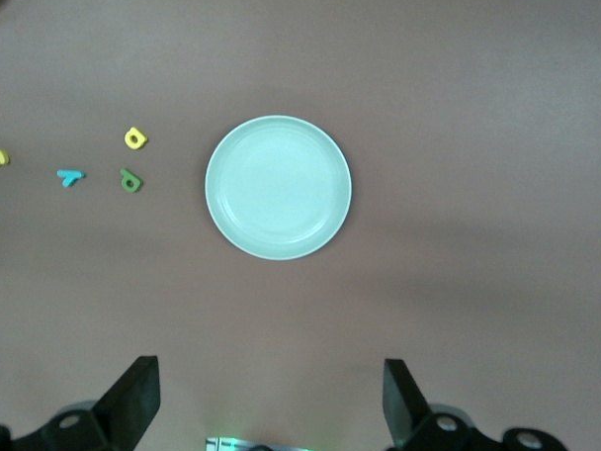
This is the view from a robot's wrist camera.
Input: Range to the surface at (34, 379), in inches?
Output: about 25.5 inches
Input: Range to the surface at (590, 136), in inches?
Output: about 20.3 inches
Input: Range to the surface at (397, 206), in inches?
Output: about 21.6 inches
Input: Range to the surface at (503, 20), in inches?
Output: about 19.0 inches
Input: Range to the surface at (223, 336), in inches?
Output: about 24.2 inches
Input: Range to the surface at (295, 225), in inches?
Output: about 21.8 inches
